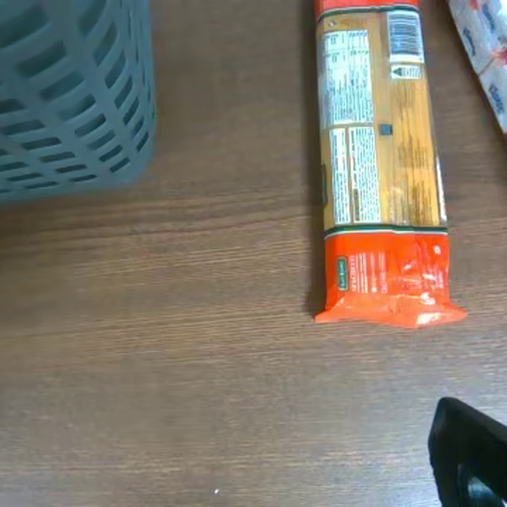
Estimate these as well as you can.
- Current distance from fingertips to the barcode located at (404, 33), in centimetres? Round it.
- Around 37 centimetres, I'd say.
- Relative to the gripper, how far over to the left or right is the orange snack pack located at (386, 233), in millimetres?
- About 125 millimetres to the right, I think.
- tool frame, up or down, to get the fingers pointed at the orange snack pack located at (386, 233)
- Move the gripper down.
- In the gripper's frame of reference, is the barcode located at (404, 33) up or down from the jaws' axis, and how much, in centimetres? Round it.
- Move the gripper 8 centimetres up.
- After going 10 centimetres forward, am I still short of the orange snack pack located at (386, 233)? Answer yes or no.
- yes
